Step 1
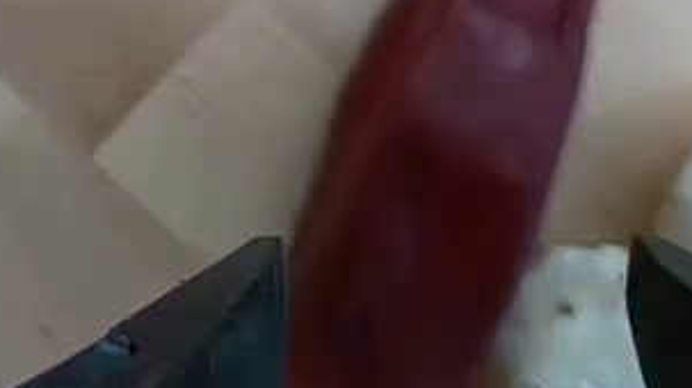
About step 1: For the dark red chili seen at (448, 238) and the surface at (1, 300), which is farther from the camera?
the surface at (1, 300)

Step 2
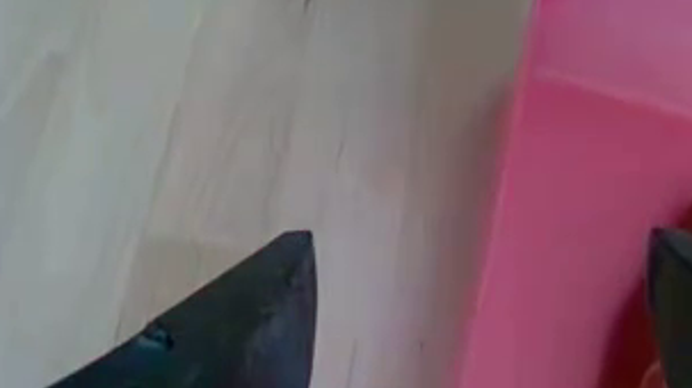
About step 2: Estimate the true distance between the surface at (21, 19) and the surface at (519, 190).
212 mm

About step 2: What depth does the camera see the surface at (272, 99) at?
300 mm

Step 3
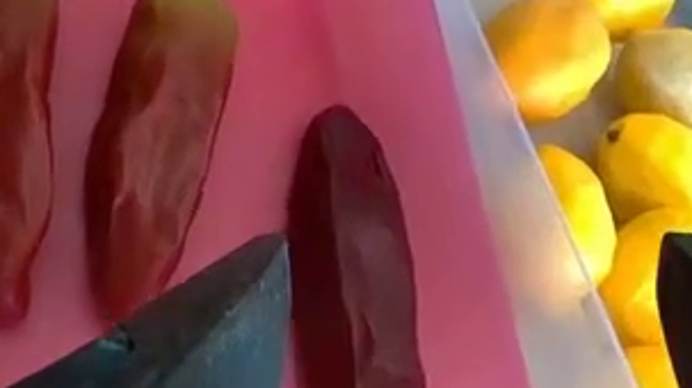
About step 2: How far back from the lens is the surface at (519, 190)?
291 mm

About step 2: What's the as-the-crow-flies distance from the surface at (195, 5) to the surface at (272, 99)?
55 mm

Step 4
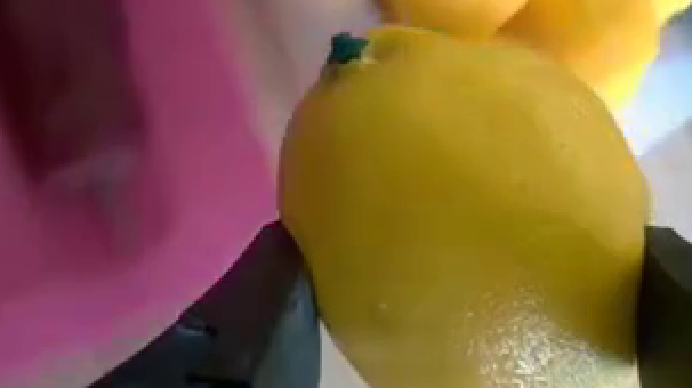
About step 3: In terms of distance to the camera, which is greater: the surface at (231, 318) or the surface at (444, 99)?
the surface at (444, 99)

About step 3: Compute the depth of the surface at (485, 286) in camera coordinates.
243 mm

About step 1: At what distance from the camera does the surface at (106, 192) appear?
152 mm

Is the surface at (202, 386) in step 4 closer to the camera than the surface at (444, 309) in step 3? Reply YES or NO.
YES

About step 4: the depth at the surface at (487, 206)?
87 mm

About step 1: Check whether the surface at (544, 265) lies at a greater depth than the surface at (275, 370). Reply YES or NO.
YES

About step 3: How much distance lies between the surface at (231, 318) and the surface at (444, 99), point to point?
192 mm

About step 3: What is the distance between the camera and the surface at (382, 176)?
276 mm

